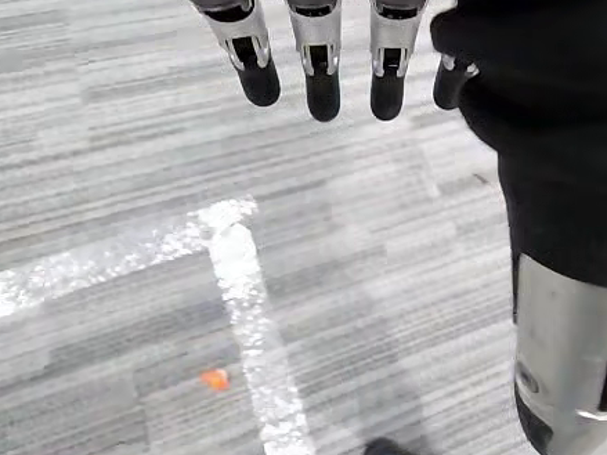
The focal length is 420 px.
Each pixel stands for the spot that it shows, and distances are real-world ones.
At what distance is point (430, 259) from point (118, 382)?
0.442 metres

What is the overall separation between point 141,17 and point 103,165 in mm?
250

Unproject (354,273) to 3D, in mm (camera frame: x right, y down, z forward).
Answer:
(74, 65, 589)

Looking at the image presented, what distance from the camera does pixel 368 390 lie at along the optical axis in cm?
55.3

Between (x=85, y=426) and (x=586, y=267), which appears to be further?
(x=85, y=426)

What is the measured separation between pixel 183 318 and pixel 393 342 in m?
0.282

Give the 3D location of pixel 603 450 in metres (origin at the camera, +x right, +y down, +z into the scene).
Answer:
(0.417, 0.312, 0.532)

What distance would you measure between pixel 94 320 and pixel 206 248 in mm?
160

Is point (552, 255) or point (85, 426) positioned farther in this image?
point (85, 426)

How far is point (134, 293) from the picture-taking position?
584 mm

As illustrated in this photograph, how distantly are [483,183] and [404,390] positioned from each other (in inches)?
13.45

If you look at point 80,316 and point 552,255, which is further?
point 80,316

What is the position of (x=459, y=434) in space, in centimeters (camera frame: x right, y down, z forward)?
(21.0, 27.9, 54.1)

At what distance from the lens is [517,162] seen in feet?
0.193

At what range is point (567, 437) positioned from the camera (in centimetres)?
8.2

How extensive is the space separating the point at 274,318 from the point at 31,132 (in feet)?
1.393

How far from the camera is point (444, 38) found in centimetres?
6.4

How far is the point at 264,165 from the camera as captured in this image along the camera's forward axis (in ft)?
2.050

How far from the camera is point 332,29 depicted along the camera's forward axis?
0.157 m

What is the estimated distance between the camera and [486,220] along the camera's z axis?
2.036ft

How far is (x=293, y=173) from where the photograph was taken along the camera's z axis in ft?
2.043
